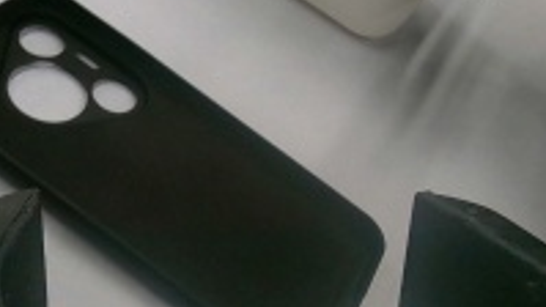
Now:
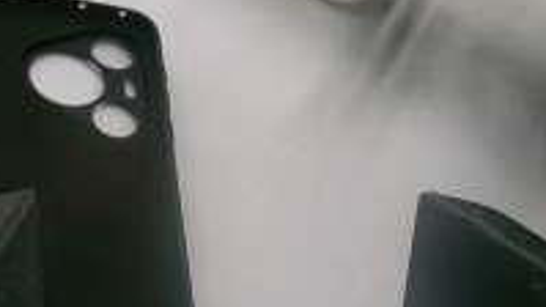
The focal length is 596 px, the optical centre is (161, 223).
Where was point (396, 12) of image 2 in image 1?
[427, 45]
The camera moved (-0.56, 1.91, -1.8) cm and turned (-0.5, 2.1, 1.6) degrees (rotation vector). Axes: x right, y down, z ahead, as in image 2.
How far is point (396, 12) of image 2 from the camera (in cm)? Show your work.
In image 1: (427, 45)
Lens distortion: small
Without the rotation = (427, 45) rotated by (0.5, -2.1, -1.6) degrees = (397, 35)
Shift in y = 35 - 12 = 23 px
Pixels from centre = 35 - 223 = -188 px
Depth = (focal length * move down - pixels from centre * move ahead) / shift = (596 * 1.91 - (-188) * (-1.8)) / 23 = (1138.36 - 338.4) / 23 = 799.96 / 23 = 34.8 cm
